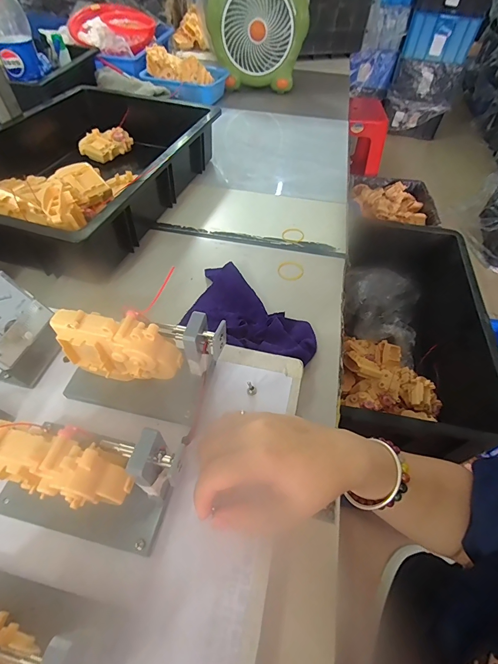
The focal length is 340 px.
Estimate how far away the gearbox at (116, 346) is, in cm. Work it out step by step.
Opposite edges: (59, 345), (180, 350)
Actual span ≈ 9.8 cm
Apparent span = √((180 − 59)² + (350 − 345)²) = 121 px
Distance = focal length × actual span ÷ apparent span = 340 × 9.8 ÷ 121 = 27.5 cm
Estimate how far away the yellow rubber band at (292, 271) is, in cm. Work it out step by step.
Opposite edges: (277, 271), (304, 271)
Actual span ≈ 4.0 cm
Apparent span = 304 − 277 = 27 px
Distance = focal length × actual span ÷ apparent span = 340 × 4.0 ÷ 27 = 50.4 cm
